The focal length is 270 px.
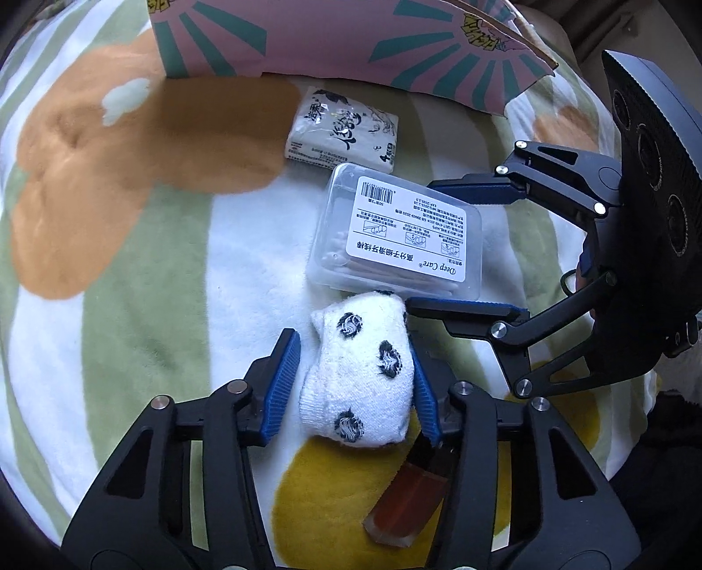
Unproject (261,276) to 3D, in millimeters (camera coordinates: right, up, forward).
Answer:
(-43, -2, 127)

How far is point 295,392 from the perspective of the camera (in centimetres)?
10.9

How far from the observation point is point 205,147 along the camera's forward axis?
13.3 cm

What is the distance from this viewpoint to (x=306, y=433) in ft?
0.333

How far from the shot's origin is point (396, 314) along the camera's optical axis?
11.0 cm

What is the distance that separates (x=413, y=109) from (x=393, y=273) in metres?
0.148

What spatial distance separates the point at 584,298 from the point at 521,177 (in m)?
0.074

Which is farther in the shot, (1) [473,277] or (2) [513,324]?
(1) [473,277]

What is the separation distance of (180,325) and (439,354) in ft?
0.431

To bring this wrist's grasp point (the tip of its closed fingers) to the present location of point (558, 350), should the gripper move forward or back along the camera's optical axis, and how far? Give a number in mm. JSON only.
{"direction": "forward", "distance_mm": 31}

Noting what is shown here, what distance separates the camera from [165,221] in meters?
0.117

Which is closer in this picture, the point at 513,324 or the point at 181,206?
the point at 513,324

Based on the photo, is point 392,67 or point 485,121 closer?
point 392,67

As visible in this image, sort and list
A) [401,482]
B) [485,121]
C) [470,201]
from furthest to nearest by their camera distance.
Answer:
[485,121], [470,201], [401,482]

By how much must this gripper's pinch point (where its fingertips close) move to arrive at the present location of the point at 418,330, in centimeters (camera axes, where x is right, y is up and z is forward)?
(3.6, 0.4, 0.8)

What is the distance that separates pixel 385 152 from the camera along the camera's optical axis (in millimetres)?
147

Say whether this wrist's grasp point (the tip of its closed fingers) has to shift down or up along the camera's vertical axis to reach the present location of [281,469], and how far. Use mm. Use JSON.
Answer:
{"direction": "down", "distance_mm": 50}

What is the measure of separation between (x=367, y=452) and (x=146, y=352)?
0.110 m

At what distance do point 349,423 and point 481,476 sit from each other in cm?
5.1

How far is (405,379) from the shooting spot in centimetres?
9.1

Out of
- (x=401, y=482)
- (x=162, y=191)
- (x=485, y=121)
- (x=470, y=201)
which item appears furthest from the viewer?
(x=485, y=121)

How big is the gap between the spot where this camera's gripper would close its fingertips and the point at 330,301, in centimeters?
2.2

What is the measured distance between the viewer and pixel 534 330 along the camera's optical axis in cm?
9.3

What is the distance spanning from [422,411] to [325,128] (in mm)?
143

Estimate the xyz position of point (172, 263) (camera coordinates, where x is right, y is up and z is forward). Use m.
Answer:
(-0.087, 0.004, 0.112)

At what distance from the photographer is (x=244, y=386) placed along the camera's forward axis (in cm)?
7.6

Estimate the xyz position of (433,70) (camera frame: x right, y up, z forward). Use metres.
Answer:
(0.064, 0.156, 0.162)
